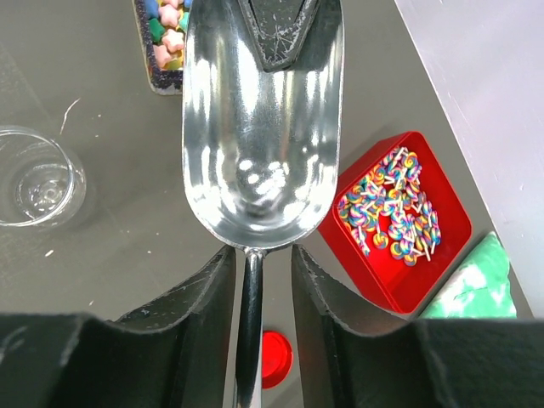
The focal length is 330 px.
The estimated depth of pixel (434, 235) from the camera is 50.1 cm.
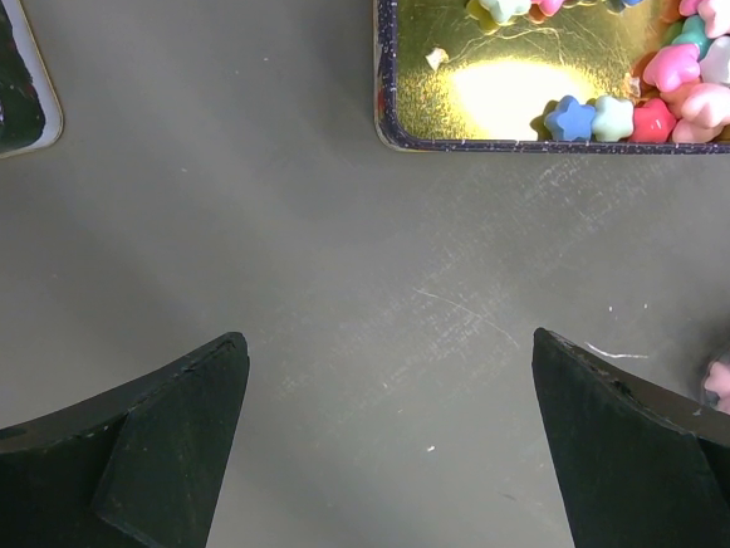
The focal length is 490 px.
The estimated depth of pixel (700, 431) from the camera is 7.2 cm.
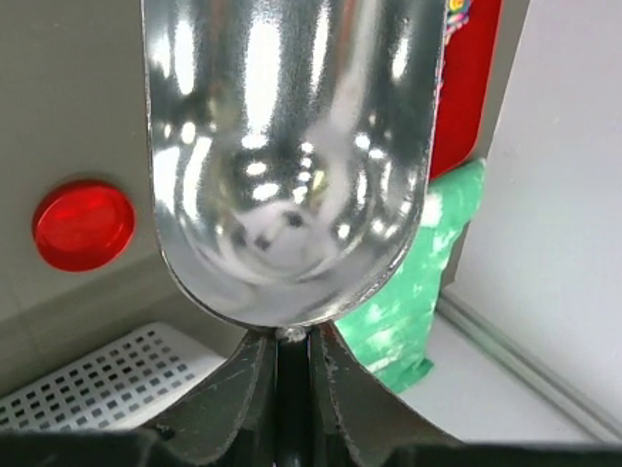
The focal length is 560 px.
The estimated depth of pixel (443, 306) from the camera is 80.8 cm.
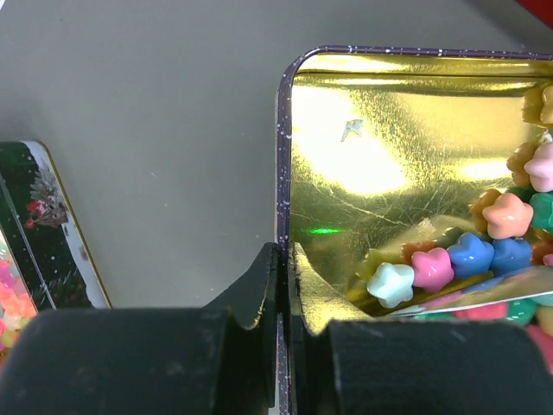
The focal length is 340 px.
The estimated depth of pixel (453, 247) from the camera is 19.2 cm.
